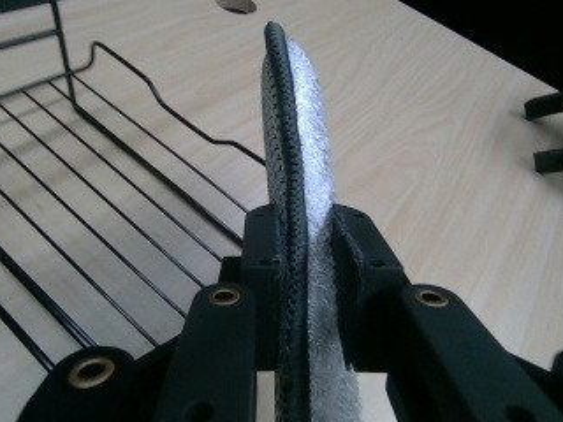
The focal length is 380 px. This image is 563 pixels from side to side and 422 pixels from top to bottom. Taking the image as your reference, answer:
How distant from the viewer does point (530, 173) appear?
39.3 centimetres

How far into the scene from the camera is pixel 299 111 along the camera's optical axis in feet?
0.408

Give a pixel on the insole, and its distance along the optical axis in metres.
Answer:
(301,132), 0.120 metres

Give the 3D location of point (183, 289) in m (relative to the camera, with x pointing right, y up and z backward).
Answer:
(-0.058, -0.046, -0.224)

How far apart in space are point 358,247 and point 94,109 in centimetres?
27.7

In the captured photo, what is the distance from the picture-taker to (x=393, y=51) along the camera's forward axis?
474 mm

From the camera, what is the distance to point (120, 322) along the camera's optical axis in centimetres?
20.4

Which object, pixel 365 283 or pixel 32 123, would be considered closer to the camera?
pixel 365 283

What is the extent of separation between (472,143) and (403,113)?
7.8 cm

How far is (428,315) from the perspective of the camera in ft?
0.218

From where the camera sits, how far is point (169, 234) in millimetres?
244

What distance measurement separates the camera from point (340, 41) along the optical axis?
0.457 m

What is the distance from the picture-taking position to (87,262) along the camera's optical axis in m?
0.219

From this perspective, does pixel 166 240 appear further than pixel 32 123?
No

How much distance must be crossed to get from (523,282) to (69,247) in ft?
1.066

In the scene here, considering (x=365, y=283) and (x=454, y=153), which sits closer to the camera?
(x=365, y=283)

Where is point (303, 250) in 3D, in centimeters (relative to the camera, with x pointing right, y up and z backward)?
(0.5, -1.0, -9.5)

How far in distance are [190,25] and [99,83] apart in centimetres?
13.6
